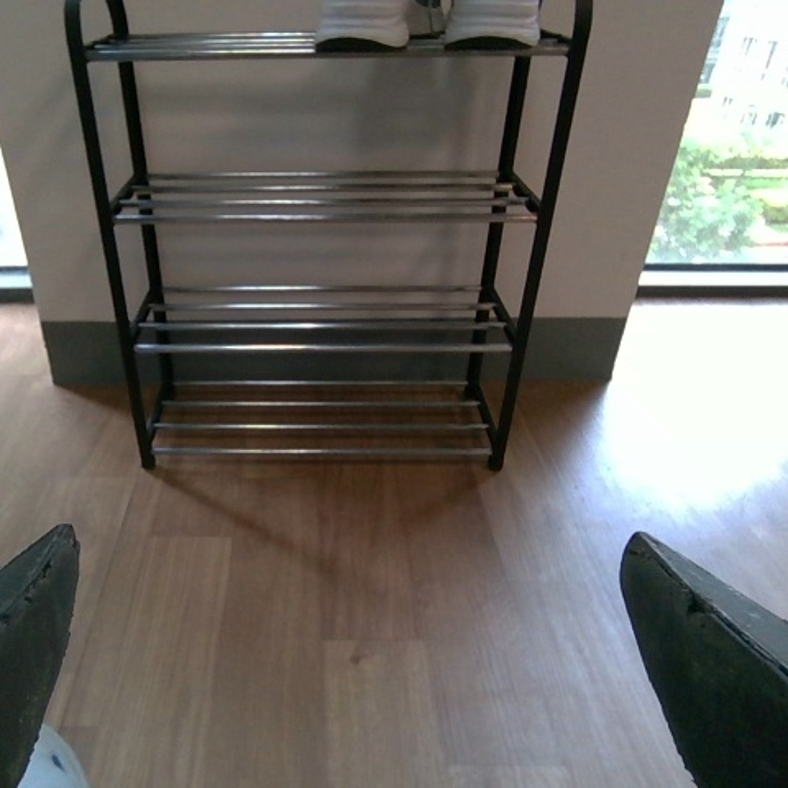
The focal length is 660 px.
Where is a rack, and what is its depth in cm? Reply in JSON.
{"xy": [255, 414], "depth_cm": 105.1}
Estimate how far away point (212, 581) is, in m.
0.76
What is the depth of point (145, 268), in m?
1.03
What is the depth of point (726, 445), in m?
0.97
